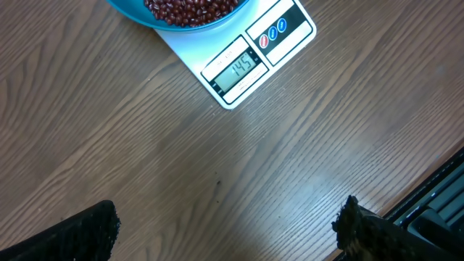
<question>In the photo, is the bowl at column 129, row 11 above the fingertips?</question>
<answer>Yes.</answer>
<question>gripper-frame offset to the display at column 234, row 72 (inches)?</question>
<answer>0.1 inches to the right; 0.3 inches up; 8.8 inches forward.</answer>
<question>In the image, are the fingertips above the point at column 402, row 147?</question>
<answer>No.</answer>
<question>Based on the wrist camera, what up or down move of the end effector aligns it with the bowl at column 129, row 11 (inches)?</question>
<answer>3.0 inches up.</answer>
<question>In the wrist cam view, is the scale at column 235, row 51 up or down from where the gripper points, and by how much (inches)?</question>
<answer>1.3 inches up.</answer>
